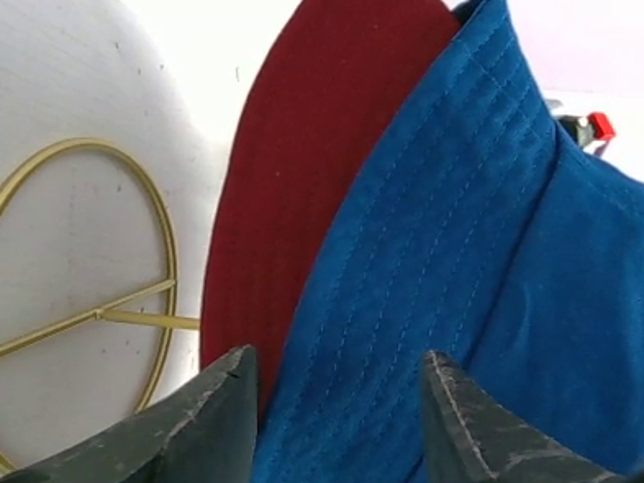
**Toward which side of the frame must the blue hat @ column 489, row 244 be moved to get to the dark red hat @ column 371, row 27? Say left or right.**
Left

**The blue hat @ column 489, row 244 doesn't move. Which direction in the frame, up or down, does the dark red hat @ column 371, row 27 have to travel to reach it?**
Down

